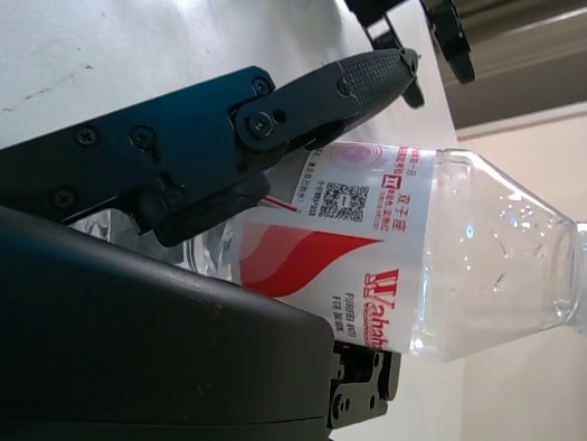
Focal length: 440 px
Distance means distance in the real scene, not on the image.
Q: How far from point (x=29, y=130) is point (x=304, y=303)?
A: ~113 mm
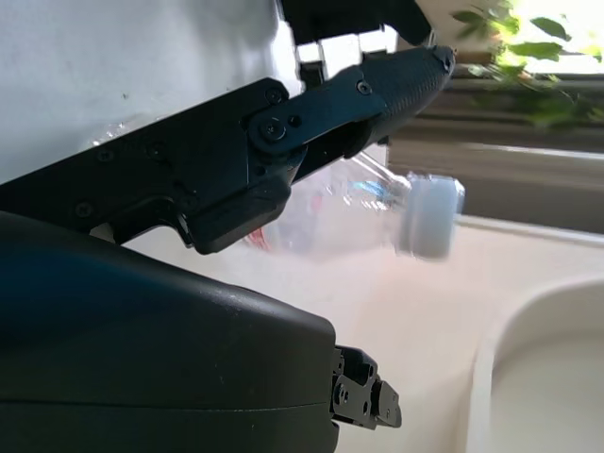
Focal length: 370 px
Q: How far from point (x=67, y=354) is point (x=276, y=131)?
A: ~55 mm
